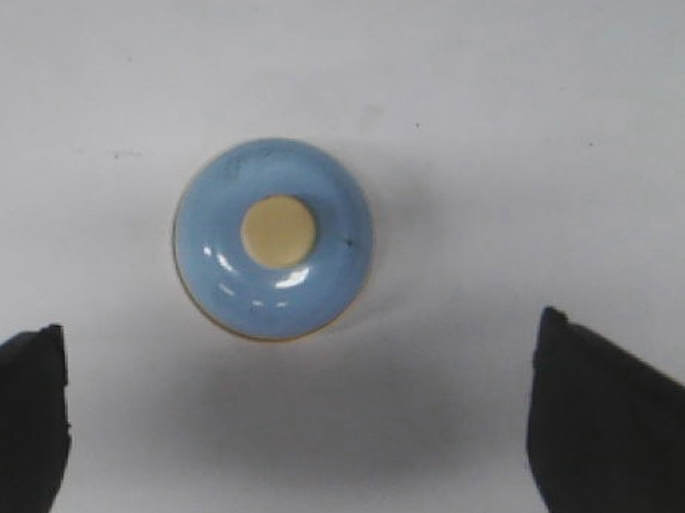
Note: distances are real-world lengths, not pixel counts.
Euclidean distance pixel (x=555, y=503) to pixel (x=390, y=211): 14 centimeters.
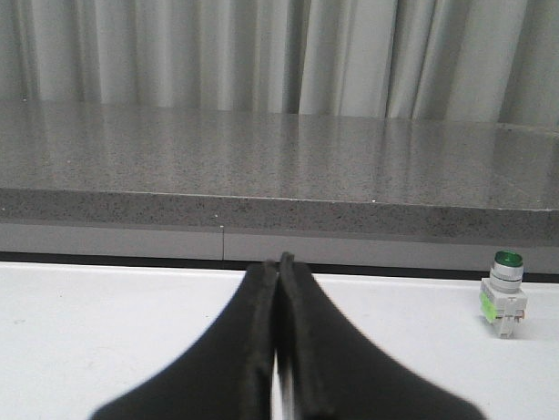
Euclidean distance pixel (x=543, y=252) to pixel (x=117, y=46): 97 centimeters.
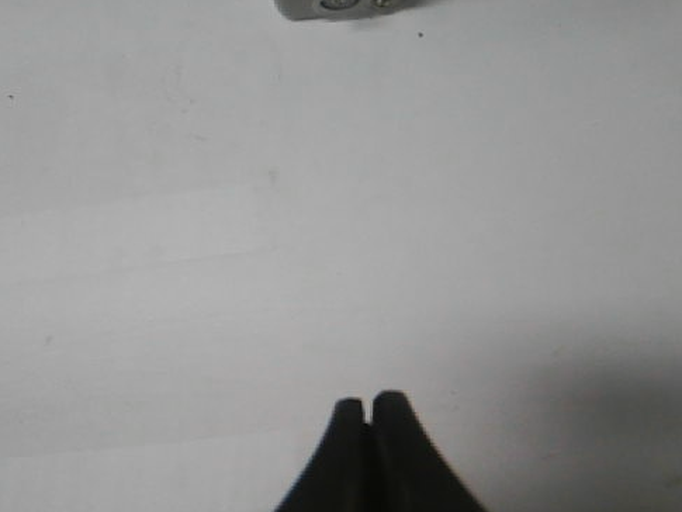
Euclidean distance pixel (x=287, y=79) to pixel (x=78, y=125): 9 centimeters.
